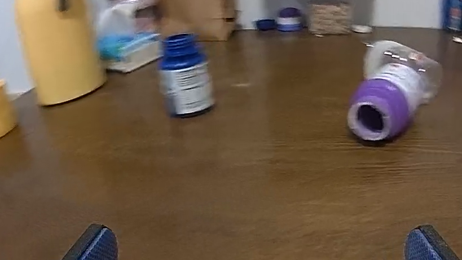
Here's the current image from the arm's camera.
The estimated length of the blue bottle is 10.3 centimetres.
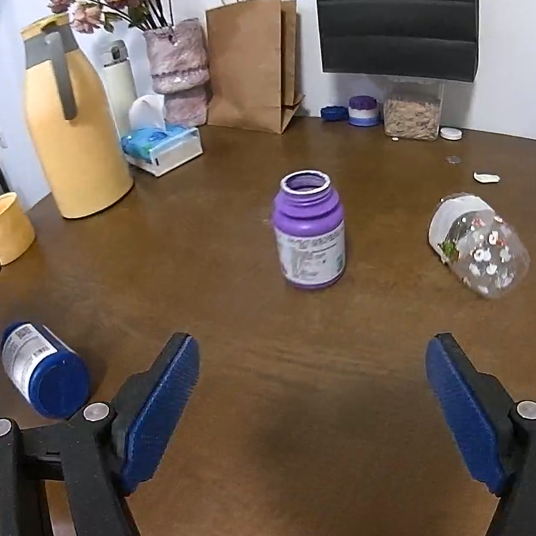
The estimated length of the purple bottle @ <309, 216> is 11.0 centimetres.
